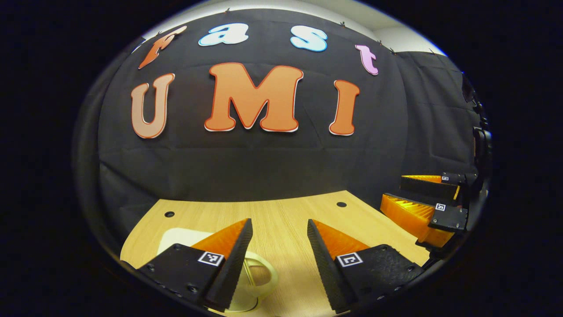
is the table seen at (x=281, y=215) behind the spot at (x=302, y=233) depth-wise -> yes
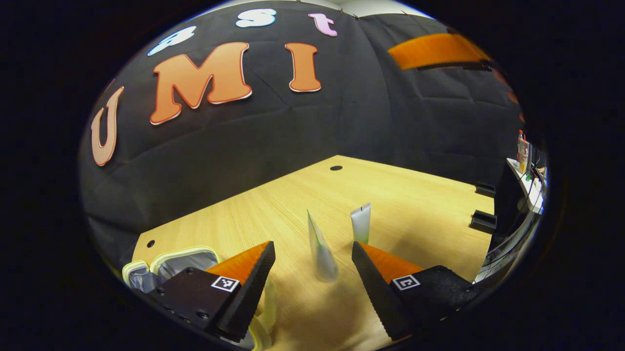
is the wooden table seen at (x=420, y=204) behind the spot at (x=273, y=86) depth-wise -> no
